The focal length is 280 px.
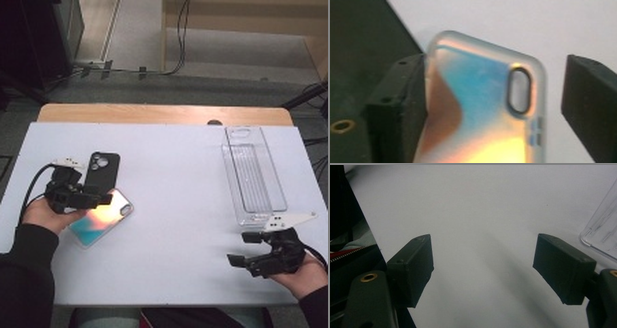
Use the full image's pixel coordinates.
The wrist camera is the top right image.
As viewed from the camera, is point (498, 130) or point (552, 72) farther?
point (552, 72)

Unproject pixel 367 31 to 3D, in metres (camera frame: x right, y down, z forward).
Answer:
(-0.059, -0.028, 0.151)

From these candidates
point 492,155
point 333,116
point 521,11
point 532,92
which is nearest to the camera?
point 333,116

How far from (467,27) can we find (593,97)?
115 millimetres

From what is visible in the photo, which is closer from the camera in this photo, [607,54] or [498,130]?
[498,130]

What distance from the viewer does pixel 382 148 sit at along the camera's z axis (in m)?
0.07

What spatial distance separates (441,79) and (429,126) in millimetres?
28

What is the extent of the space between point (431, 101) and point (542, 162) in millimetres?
77

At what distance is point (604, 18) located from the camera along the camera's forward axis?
237mm

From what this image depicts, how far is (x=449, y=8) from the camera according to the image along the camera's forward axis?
7.35 inches

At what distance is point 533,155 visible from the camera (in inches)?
6.50

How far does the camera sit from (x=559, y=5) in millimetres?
224

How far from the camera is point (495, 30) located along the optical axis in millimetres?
193

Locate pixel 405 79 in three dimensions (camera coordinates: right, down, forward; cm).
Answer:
(-2.1, -0.1, 8.4)

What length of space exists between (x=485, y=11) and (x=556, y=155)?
0.351 ft

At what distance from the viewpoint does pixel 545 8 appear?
0.22 metres

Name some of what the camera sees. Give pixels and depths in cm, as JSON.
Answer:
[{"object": "iridescent case", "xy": [484, 135], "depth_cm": 15.7}]

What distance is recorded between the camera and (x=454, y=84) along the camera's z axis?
160 millimetres
